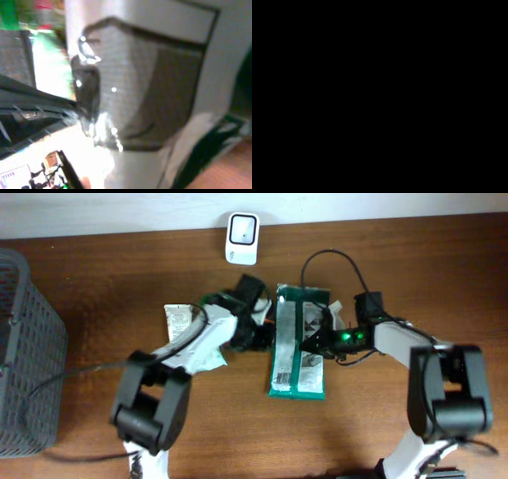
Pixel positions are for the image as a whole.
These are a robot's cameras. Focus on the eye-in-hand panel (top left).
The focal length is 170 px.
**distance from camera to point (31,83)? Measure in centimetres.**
It's about 59.7 centimetres away.

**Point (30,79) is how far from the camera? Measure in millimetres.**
Depth: 592 millimetres.

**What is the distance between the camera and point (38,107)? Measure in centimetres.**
Around 14.6 centimetres.

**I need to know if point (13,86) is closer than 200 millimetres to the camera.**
Yes

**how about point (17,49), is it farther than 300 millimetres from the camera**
Yes

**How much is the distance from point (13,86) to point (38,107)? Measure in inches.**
Close to 1.1 inches.

